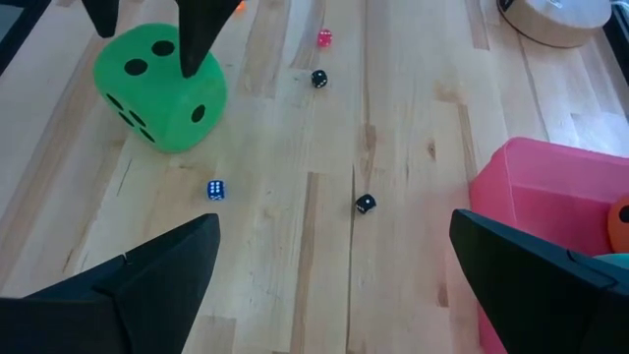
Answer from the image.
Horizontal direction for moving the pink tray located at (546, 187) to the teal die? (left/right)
left
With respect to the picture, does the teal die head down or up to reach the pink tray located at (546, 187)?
down
